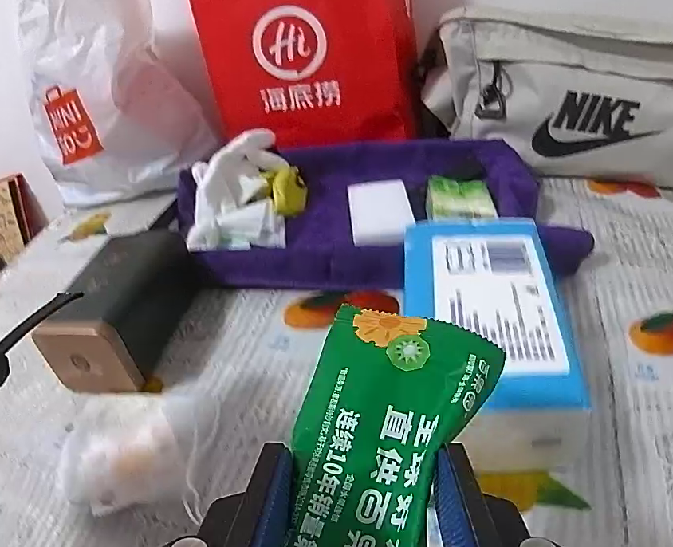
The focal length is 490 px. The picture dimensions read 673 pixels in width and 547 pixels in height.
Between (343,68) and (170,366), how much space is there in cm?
35.5

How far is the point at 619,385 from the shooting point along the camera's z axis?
25.7cm

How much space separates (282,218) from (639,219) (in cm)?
34.6

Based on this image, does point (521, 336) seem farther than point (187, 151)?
No

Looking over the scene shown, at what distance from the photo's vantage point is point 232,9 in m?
0.490

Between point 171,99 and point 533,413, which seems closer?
point 533,413

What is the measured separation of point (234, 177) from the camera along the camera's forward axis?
0.465m

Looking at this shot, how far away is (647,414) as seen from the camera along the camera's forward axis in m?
0.236

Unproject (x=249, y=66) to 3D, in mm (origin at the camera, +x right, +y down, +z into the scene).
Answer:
(-102, -241, 529)

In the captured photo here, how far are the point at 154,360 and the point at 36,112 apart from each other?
0.467 metres

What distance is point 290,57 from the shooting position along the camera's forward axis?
509mm

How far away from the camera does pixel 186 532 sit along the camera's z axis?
0.745 ft

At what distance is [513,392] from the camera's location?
0.667ft

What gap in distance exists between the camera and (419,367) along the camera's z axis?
0.132 meters

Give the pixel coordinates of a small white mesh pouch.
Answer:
(131, 452)

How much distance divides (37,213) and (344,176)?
0.739 metres

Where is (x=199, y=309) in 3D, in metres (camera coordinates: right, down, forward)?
(-0.111, 0.028, 0.389)

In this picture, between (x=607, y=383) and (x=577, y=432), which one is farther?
(x=607, y=383)
